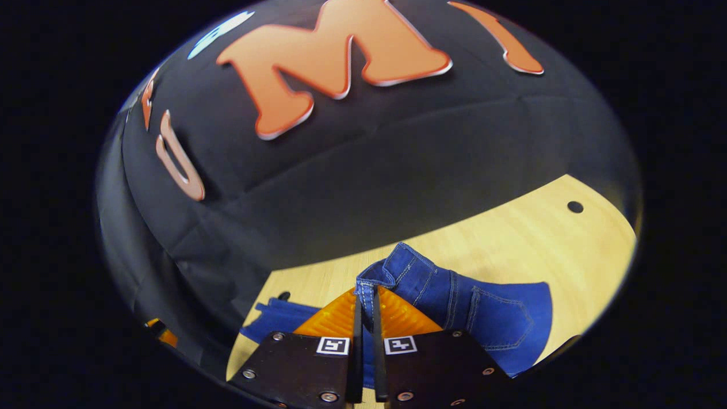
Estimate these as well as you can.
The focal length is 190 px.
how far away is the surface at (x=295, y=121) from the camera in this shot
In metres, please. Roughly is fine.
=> roughly 0.28 metres
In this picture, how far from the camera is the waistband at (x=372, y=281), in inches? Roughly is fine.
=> roughly 6 inches
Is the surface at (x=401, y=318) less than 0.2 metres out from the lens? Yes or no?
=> yes
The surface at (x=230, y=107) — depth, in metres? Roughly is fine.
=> roughly 0.24 metres
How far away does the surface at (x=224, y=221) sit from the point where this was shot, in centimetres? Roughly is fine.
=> roughly 44 centimetres
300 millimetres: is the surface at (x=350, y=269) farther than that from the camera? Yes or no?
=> yes
